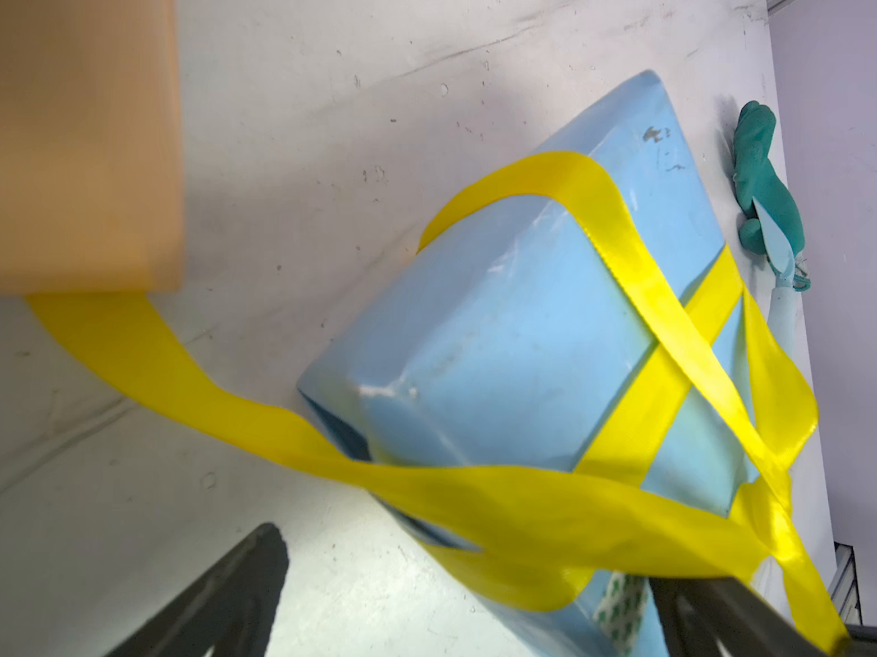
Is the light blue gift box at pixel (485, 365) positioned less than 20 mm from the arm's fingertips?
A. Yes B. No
B.
